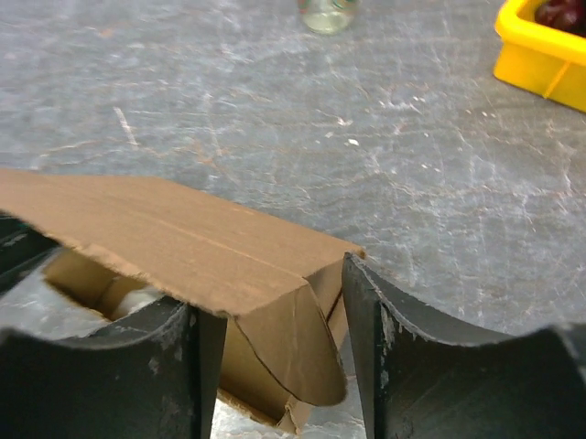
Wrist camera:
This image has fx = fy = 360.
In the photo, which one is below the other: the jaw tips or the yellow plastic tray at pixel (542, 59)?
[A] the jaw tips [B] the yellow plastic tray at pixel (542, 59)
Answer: [A]
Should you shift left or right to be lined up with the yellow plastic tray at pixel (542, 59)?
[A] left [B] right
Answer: [B]
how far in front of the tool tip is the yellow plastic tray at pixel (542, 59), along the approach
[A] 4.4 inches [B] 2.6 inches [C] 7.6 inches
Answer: [C]
